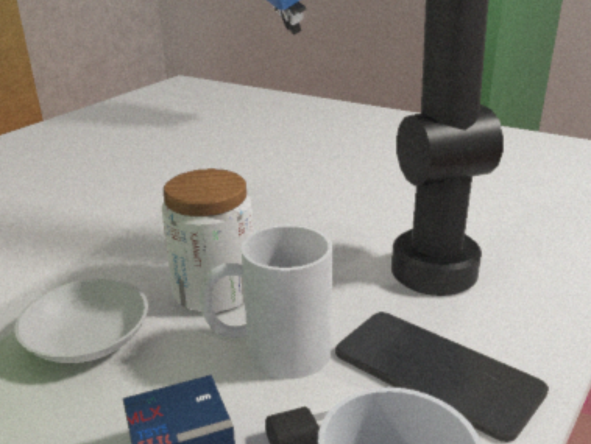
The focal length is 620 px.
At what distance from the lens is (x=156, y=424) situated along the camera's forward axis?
15.86 inches

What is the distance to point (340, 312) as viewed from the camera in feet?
1.91

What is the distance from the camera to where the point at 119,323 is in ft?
1.84

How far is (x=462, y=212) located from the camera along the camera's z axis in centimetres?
58.5

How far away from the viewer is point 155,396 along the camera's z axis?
42.6 centimetres

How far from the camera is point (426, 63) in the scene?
1.769 feet

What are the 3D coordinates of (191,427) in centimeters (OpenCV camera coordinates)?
(-6.9, 13.6, 40.1)

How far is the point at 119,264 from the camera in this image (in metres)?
0.66

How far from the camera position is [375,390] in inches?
13.54

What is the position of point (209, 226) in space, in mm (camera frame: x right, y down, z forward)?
(-75, 4, 533)

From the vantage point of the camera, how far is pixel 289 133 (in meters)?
1.02

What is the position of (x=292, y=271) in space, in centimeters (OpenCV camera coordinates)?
(-0.3, 3.7, 45.4)
